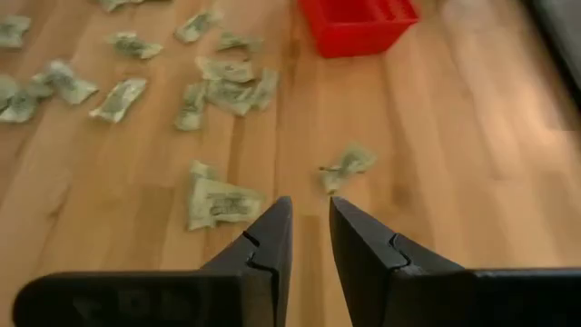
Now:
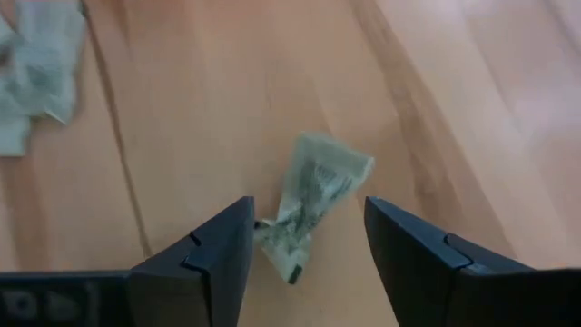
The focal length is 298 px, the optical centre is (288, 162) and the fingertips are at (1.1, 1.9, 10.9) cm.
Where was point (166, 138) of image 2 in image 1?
[299, 129]
